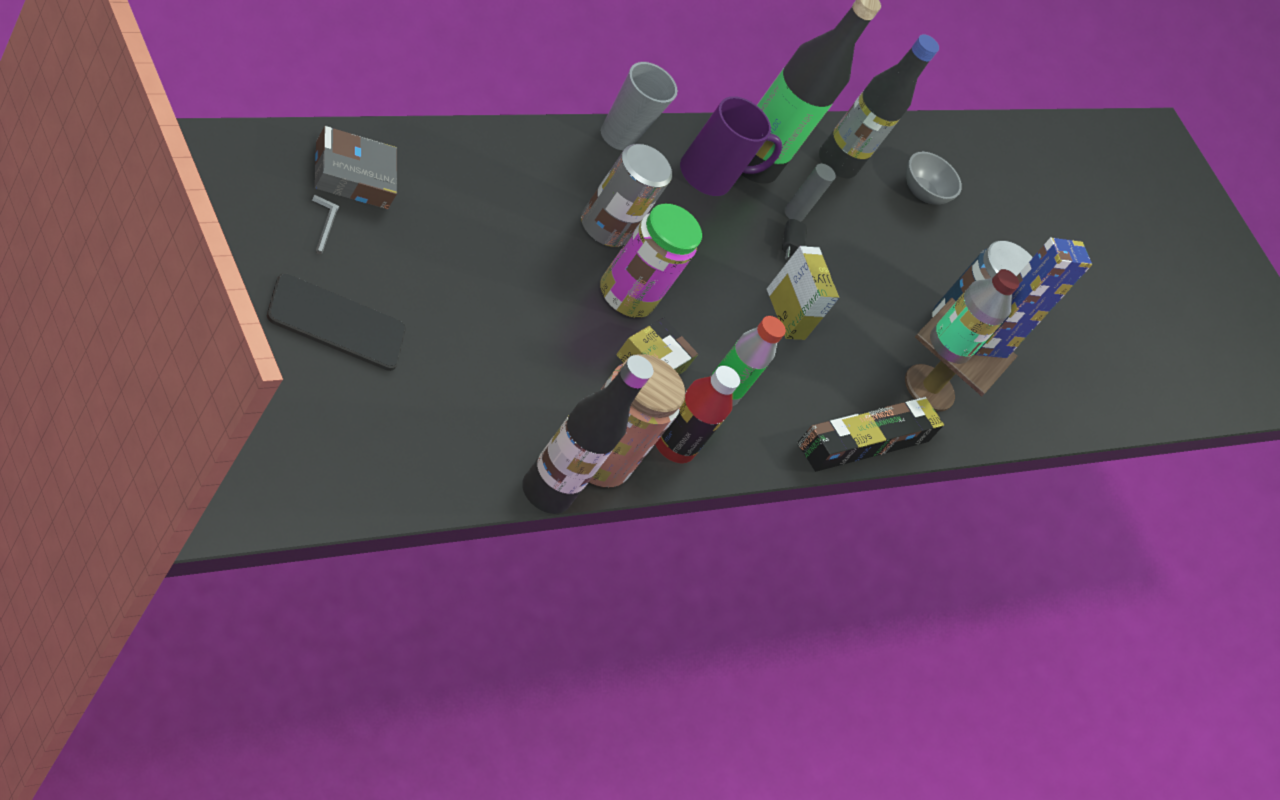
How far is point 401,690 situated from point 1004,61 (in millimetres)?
2187

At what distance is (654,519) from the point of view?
399.2 centimetres

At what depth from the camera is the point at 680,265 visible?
9.926 feet

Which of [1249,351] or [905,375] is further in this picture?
[1249,351]

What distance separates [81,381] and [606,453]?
0.552 m

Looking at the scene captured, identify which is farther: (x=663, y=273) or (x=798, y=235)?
(x=798, y=235)

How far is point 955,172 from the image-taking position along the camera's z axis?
3502 millimetres

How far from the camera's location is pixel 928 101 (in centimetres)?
497.5

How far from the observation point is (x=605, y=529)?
3.933 meters

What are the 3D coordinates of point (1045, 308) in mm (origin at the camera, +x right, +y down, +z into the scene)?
(488, -110, 3142)

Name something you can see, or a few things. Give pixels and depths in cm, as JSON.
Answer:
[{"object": "cup", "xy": [638, 104], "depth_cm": 320.0}]

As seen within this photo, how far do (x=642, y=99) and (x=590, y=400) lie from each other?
1.893 feet

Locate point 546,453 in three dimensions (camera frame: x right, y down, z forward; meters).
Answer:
(-0.101, 0.058, 2.810)

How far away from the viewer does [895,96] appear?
10.944 feet

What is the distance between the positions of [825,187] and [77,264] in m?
1.044

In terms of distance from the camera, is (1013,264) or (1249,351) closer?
(1013,264)

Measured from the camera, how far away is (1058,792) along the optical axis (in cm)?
403.7

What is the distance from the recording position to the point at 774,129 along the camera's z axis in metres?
3.286
